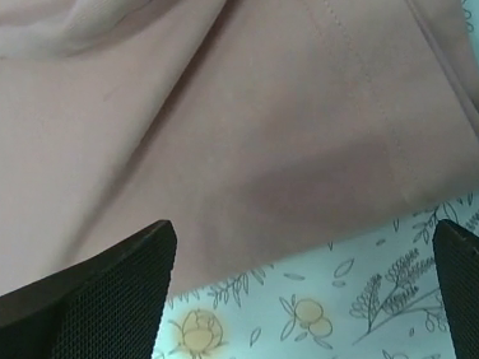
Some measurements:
Where is the pink cloth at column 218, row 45 left-right relative to the gripper fingers, and how far?
1) right by 2.8cm 2) left by 2.8cm
2
What forward distance along the tool axis separates the fingertips from the pink cloth?
1) 2.6cm 2) 5.3cm 3) 10.9cm
2
